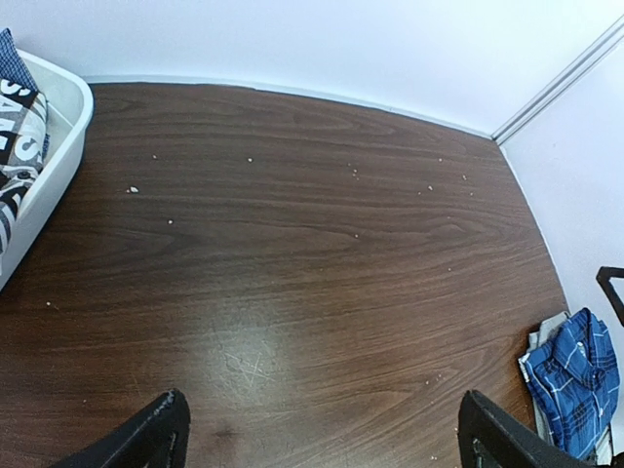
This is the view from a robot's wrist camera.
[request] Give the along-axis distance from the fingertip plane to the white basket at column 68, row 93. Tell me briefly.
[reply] About 212 mm, forward only.
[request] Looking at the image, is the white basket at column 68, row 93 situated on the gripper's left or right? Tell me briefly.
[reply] Should be left.
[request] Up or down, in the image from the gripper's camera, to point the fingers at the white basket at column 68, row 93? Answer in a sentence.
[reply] It has to go up to point at the white basket at column 68, row 93.
